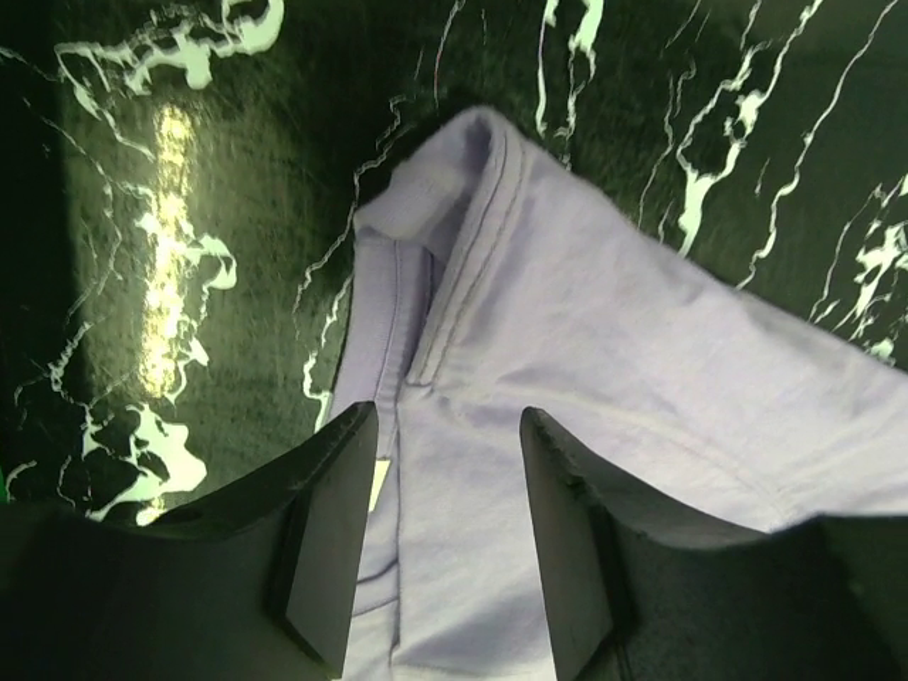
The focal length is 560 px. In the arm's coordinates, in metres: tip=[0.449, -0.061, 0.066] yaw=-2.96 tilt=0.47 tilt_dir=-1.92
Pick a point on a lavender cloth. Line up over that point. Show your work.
Lavender cloth: pixel (745, 412)
Spot straight below the gripper: (419, 348)
Gap right in the picture ≈ 0.145 m
Gap up in the picture ≈ -0.049 m
Picture right, in the arm's axes = (cos(yaw), sin(yaw)) = (cos(-2.96), sin(-2.96)) = (-0.984, -0.181)
Picture up, in the arm's axes = (-sin(yaw), cos(yaw)) = (0.181, -0.984)
Move = gap right * picture right + gap up * picture up = 0.145 * (-0.984, -0.181) + (-0.049) * (0.181, -0.984) = (-0.152, 0.022) m
New position = tip + move = (0.449, -0.061) + (-0.152, 0.022) = (0.297, -0.039) m
Length of the move = sqrt((-0.152)^2 + 0.022^2) = 0.154 m
Lined up before the move (within 0.02 m)? 0.154 >= 0.02, so no
